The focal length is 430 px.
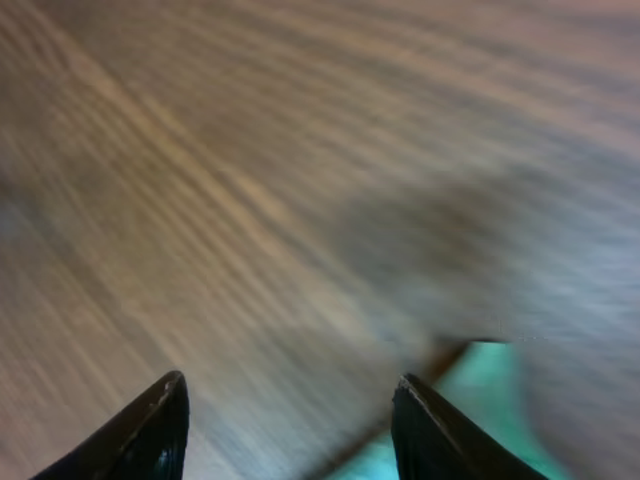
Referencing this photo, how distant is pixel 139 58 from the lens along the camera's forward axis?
180 millimetres

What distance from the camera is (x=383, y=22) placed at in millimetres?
151

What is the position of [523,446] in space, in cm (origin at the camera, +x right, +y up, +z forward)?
(5.8, -5.9, 12.8)

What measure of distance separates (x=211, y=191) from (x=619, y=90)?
0.134m

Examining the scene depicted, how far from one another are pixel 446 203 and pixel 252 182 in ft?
0.225

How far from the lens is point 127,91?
7.12 inches

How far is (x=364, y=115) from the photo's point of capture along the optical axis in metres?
0.150

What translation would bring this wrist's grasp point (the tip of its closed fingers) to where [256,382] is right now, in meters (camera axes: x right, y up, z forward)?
(-0.015, -0.016, 0.058)

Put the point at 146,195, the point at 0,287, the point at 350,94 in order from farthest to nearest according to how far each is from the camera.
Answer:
the point at 0,287
the point at 146,195
the point at 350,94

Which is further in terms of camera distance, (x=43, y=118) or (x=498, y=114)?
(x=43, y=118)

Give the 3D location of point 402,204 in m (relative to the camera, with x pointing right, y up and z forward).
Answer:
(0.026, 0.012, 0.144)

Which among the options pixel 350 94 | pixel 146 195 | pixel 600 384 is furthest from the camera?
pixel 146 195

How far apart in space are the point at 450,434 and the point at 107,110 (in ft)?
0.604

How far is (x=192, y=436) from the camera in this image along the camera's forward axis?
158 mm

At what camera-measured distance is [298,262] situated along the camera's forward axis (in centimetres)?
15.2

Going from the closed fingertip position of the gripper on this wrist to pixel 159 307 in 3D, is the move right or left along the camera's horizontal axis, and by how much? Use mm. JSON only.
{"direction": "left", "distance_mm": 56}

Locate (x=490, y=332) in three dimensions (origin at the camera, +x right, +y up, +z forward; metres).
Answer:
(0.050, -0.028, 0.133)

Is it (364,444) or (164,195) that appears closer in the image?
(364,444)

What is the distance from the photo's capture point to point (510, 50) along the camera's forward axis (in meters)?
0.138

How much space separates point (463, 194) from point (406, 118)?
0.104ft

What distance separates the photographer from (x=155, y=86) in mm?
177

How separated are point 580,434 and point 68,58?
0.245 metres

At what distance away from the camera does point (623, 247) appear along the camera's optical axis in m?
0.126

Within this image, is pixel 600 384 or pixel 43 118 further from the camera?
pixel 43 118

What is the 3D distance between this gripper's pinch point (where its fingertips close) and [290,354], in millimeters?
56

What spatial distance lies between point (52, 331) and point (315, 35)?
0.542ft

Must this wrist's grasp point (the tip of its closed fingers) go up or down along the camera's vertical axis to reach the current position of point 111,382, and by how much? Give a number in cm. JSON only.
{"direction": "down", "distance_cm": 2.4}
